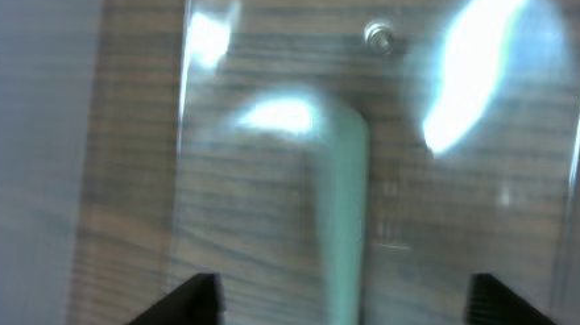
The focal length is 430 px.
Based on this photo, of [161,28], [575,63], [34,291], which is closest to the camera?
[575,63]

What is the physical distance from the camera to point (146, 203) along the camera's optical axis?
0.19 meters

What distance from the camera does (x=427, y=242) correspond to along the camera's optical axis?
0.561 feet

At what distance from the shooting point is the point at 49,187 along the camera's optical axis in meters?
0.20

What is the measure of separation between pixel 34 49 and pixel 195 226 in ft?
0.34

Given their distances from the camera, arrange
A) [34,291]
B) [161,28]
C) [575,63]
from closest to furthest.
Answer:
[575,63], [161,28], [34,291]

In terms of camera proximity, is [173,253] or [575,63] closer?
[575,63]

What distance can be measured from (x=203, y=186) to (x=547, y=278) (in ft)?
0.48

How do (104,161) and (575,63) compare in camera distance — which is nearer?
(575,63)

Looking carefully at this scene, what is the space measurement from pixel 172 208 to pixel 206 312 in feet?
0.34

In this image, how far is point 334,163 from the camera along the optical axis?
17.4 centimetres

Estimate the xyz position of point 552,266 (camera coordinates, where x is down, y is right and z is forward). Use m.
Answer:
(0.042, 0.105, 0.162)

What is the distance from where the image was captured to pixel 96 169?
0.645 ft

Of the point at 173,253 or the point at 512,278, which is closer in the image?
the point at 512,278

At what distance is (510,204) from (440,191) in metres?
0.03

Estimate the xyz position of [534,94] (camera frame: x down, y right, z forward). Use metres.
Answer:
(-0.026, 0.095, 0.155)

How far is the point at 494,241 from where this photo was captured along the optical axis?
165mm

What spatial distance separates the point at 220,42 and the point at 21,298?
0.15 m

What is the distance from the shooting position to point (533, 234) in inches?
6.37

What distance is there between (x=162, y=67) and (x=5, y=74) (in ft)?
0.24

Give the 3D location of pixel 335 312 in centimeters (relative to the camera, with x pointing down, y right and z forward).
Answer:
(6.3, 2.0, 18.1)

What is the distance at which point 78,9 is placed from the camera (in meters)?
0.19

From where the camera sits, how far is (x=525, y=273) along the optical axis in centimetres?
16.4
